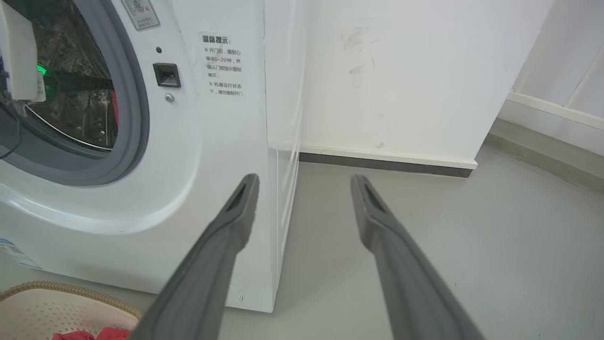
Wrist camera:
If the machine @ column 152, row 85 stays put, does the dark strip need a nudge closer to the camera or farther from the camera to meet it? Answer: closer
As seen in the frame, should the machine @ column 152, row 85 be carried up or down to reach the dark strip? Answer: down
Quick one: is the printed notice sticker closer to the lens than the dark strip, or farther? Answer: closer
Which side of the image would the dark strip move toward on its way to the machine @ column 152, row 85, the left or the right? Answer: left
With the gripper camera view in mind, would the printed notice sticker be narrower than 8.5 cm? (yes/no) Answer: yes
